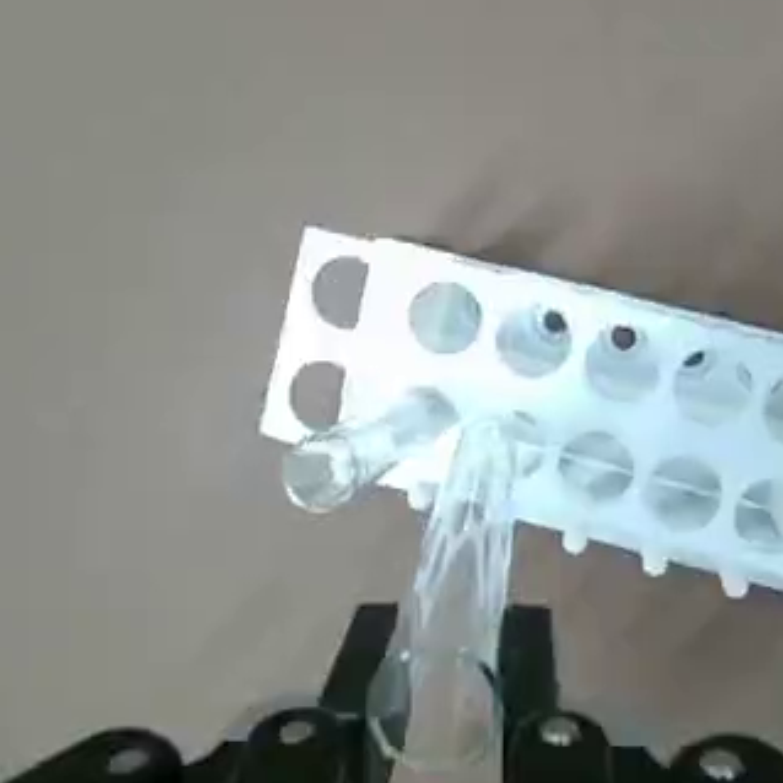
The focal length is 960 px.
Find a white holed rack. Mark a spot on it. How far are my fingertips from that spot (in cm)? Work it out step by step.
Where the fingertips would meet: pixel (457, 656), depth ≈ 15.6 cm
White holed rack: pixel (629, 445), depth ≈ 29.1 cm
Ahead = object depth - fingertip depth = 29.1 - 15.6 = 13.5 cm
Right of the fingertips ≈ 4.5 cm
Down from the fingertips ≈ -2.1 cm
Total distance = √(ahead² + right² + down²) = √(13.5² + 4.5² + (-2.1)²) = 14.4 cm
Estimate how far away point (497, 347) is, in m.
0.294
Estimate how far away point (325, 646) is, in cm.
41.3
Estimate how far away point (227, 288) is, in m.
0.404
